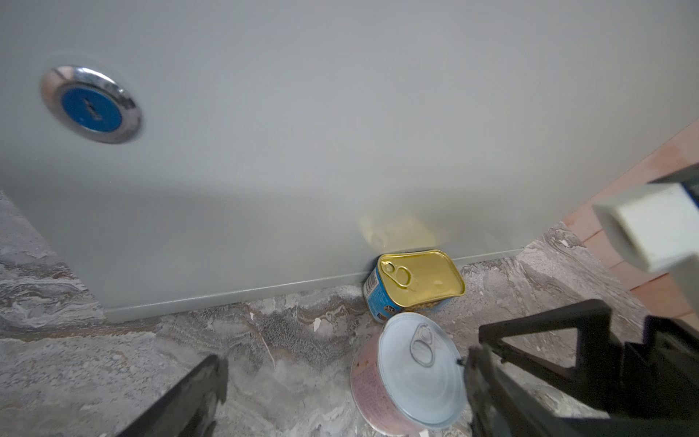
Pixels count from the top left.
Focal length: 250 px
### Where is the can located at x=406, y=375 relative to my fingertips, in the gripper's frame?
1.9 inches right, then 3.4 inches down, then 2.1 inches forward

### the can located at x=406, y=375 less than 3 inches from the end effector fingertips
nope

